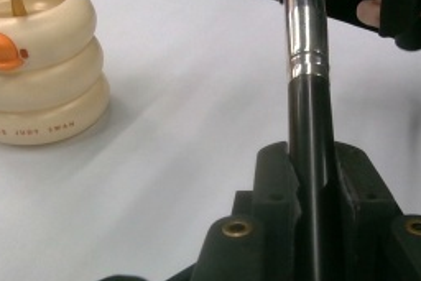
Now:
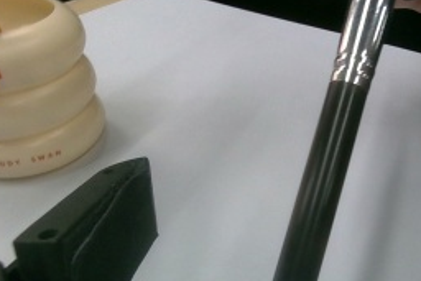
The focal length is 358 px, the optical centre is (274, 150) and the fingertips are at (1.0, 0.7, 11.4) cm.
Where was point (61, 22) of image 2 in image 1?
[77, 5]
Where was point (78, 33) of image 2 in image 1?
[90, 15]
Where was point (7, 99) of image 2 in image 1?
[30, 75]
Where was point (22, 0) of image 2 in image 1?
out of view
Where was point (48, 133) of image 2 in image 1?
[62, 106]
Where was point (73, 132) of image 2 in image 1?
[83, 105]
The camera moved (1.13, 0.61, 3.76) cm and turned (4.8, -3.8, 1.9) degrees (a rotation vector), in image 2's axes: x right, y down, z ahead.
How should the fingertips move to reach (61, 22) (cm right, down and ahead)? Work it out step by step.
Match in image 1: (77, 5)
Lens distortion: small
Corrected for the turn = (77, 5) rotated by (-4.8, 3.8, -1.9) degrees = (108, 49)
Parallax in x = 108 − 61 = 47 px
Pixels from centre = 108 − 274 = -166 px
Depth = (focal length × move right − pixels from centre × move ahead) ÷ parallax = (358 × 1.13 − (-166) × 3.76) ÷ 47 = (404.54 − (-624.16)) ÷ 47 = 1028.7 ÷ 47 = 21.9 cm
Right of the camera ≈ -13.2 cm
Down from the camera ≈ -7.9 cm
Offset = (right, down, depth) − fingertips = (-13.2, -7.9, 21.9) − (1.0, 0.7, 11.4) = (-14.2, -8.6, 10.5) cm
Between the fingers? no
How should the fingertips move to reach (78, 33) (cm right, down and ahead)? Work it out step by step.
Match in image 1: (90, 15)
Lens distortion: small
Corrected for the turn = (90, 15) rotated by (-4.8, 3.8, -1.9) degrees = (120, 57)
Parallax in x = 120 − 78 = 42 px
Pixels from centre = 120 − 274 = -154 px
Depth = (focal length × move right − pixels from centre × move ahead) ÷ parallax = (358 × 1.13 − (-154) × 3.76) ÷ 42 = (404.54 − (-579.04)) ÷ 42 = 983.58 ÷ 42 = 23.4 cm
Right of the camera ≈ -13.0 cm
Down from the camera ≈ -7.7 cm
Offset = (right, down, depth) − fingertips = (-13.0, -7.7, 23.4) − (1.0, 0.7, 11.4) = (-14.0, -8.4, 12.0) cm
Between the fingers? no
